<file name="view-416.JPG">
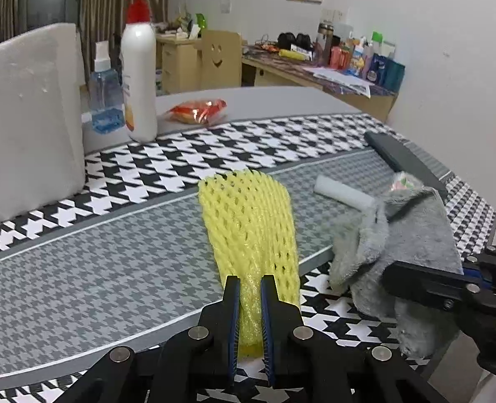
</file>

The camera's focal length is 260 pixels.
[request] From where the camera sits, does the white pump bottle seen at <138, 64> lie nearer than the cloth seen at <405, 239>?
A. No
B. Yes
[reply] A
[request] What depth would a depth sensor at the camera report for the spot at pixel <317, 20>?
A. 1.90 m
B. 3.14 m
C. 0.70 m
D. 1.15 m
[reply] D
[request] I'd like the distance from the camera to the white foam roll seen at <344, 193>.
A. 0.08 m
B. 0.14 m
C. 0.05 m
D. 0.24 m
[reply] D
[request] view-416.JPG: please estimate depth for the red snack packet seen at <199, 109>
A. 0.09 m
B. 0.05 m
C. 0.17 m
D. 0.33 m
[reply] D
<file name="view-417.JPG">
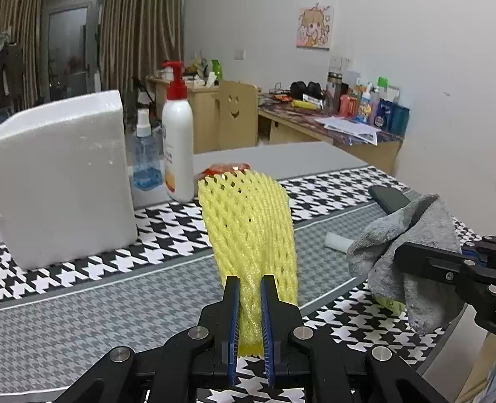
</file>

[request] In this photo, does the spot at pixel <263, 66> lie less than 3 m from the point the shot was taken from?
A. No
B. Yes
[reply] B
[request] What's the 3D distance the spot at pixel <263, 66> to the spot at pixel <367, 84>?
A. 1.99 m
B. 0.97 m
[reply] B
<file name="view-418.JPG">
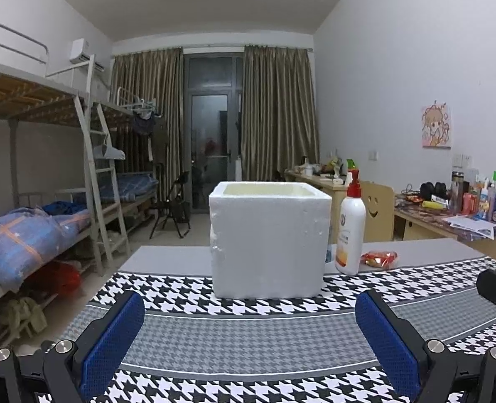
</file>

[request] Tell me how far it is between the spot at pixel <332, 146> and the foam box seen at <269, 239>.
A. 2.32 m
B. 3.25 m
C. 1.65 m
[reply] B
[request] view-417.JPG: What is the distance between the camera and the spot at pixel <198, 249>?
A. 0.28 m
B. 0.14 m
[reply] A
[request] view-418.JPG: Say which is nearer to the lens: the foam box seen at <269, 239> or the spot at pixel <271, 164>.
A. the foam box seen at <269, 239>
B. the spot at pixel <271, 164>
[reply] A
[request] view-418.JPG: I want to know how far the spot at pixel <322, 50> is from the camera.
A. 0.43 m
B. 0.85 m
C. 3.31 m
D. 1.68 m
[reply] C
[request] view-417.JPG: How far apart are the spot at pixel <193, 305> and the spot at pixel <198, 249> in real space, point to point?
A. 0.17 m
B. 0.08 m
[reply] B
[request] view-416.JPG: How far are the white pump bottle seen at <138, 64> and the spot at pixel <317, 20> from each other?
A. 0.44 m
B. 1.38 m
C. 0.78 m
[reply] B
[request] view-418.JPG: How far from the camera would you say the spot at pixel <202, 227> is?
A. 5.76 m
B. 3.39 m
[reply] B
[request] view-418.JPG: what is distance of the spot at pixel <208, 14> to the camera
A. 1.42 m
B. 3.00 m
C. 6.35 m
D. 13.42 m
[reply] B
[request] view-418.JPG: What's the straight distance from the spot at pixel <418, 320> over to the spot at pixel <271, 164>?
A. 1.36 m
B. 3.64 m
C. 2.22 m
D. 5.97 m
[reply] B
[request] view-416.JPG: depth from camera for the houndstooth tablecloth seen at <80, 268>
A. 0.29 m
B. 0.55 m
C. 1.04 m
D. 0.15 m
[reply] D
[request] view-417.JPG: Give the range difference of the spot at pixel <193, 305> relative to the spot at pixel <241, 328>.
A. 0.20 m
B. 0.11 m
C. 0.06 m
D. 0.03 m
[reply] B
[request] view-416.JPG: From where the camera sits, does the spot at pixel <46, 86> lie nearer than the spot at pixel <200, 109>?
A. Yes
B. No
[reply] A
